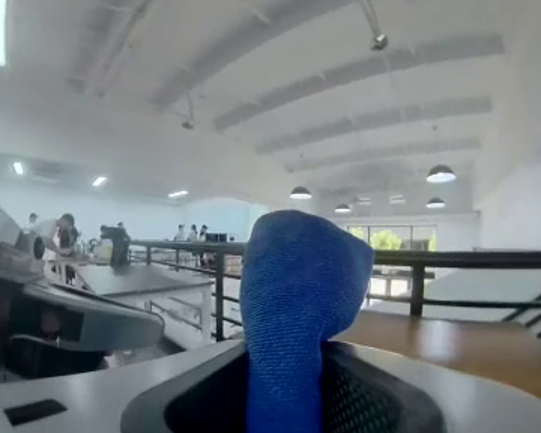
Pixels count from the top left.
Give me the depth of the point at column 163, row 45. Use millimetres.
~2553 millimetres
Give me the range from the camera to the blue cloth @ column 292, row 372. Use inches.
~3.0 inches
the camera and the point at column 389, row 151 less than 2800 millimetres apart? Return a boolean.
false
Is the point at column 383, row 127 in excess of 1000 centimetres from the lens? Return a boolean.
false
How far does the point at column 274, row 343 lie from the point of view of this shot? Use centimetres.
~7.9 centimetres
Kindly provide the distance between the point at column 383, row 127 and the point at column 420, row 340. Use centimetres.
~433.2 centimetres
